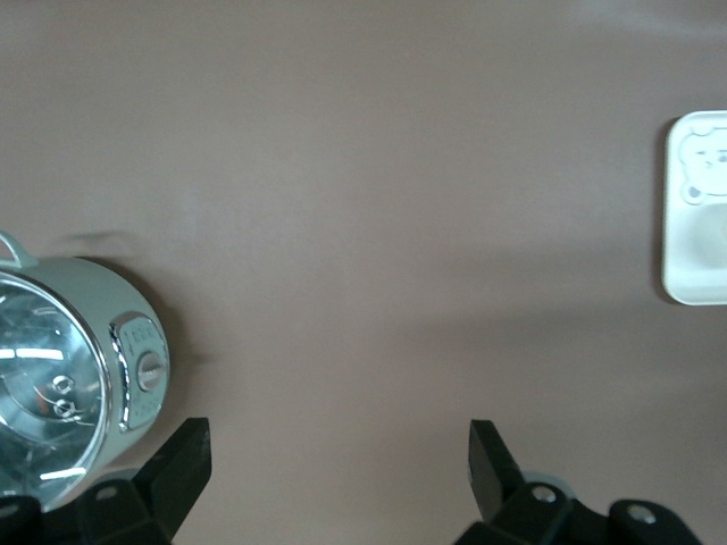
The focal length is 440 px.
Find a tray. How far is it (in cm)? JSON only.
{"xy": [695, 210], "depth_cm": 51.2}
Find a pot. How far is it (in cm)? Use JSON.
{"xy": [69, 386], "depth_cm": 48.2}
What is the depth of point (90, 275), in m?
0.46
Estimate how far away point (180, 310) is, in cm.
53.5
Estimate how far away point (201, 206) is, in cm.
52.5
